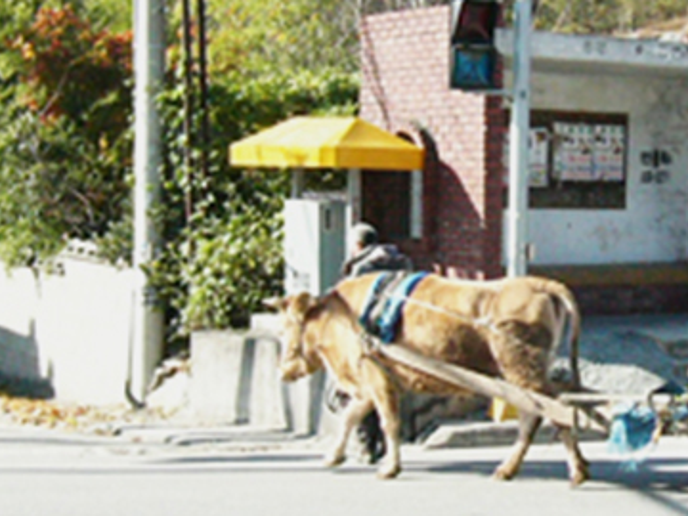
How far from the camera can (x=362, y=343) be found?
11143mm

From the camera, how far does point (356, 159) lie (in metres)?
14.6

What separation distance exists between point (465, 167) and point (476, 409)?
262 cm

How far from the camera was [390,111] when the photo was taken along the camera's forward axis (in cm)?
1608

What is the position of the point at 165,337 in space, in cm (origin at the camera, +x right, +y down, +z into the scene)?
(-198, 88, 1772)

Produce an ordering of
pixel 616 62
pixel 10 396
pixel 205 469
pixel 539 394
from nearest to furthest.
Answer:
pixel 539 394 < pixel 205 469 < pixel 616 62 < pixel 10 396

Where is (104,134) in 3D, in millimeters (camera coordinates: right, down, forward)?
(-3082, -1587, 20583)

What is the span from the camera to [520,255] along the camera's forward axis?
41.5ft

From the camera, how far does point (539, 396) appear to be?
34.0 feet

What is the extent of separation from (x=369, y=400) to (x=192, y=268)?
5.77m

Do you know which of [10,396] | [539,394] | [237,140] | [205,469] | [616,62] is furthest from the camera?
[10,396]

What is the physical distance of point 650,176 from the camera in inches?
696

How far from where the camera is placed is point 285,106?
1868 centimetres

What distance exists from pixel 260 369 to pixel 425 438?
2.61 m

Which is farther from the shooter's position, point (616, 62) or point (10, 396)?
point (10, 396)

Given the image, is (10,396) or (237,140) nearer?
(237,140)

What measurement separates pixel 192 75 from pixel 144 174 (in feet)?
3.97

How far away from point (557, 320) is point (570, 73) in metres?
6.87

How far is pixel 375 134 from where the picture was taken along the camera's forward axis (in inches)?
593

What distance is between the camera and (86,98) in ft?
67.5

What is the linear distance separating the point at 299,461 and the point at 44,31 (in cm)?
934

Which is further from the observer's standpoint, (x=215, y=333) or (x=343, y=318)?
(x=215, y=333)

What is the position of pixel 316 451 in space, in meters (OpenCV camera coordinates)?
(-0.24, 1.67, 13.64)
